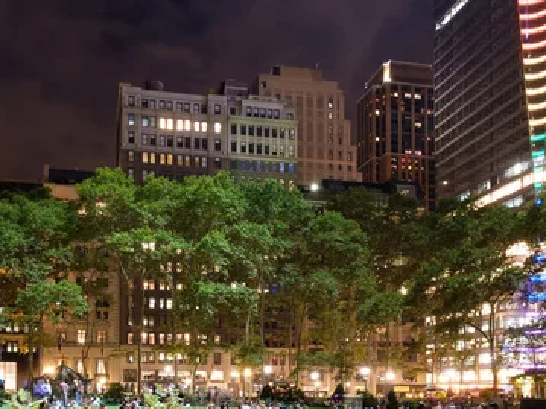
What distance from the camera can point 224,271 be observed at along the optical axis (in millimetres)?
60043

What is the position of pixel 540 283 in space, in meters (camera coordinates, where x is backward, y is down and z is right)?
(-60.81, 5.42, 18.34)

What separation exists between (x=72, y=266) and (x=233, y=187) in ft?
43.1

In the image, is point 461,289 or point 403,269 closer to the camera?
point 461,289

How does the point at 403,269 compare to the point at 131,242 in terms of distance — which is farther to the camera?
the point at 403,269

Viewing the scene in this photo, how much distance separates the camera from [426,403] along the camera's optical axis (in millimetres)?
51065

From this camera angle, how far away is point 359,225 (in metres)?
72.4

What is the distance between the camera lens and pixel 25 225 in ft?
203

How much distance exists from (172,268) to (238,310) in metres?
13.1

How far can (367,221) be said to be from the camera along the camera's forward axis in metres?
75.7

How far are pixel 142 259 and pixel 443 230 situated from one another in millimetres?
25324

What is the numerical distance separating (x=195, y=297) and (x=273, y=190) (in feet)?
36.5

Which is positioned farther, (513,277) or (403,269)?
(403,269)

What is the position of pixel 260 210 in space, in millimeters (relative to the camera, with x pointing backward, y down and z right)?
(-65206, 450, -902)

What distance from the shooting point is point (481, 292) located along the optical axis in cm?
5892

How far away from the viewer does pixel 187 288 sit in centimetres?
6079

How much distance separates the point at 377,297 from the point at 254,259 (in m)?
9.10

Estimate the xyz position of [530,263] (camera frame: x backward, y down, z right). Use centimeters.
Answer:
(-5854, 391, 1696)

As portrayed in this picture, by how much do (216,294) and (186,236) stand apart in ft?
25.0

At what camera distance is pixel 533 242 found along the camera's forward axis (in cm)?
6122

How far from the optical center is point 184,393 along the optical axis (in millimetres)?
58304
